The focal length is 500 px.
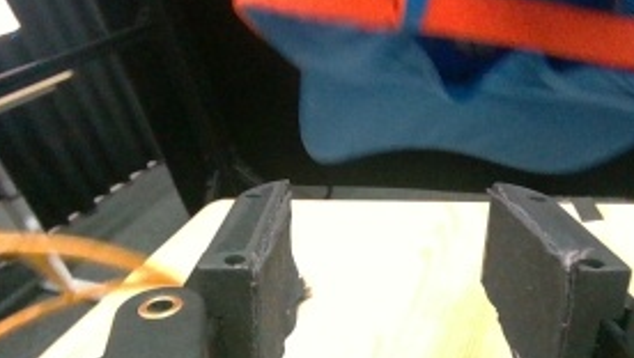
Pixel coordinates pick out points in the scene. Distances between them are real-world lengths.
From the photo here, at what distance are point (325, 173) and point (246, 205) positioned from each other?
5.546 feet

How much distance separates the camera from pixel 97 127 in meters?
2.50

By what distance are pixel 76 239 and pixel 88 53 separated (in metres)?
1.14

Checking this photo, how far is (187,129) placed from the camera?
164.8 centimetres

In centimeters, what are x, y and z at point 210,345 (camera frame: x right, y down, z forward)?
(-1.5, 2.3, 6.9)

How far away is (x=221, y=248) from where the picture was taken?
0.267ft

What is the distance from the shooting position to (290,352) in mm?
432

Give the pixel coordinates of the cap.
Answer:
(499, 58)

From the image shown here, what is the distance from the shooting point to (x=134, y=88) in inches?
59.62

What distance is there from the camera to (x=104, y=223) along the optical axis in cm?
230.9

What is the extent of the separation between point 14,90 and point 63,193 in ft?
4.01

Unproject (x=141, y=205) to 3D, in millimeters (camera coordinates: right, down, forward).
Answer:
(-827, 128, 2402)

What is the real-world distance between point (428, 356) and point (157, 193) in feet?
7.40

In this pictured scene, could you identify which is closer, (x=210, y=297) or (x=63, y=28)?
(x=210, y=297)

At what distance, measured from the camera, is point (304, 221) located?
2.079 ft

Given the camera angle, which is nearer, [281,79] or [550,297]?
[550,297]

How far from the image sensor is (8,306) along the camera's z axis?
1830mm

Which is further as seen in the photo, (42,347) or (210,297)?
(42,347)
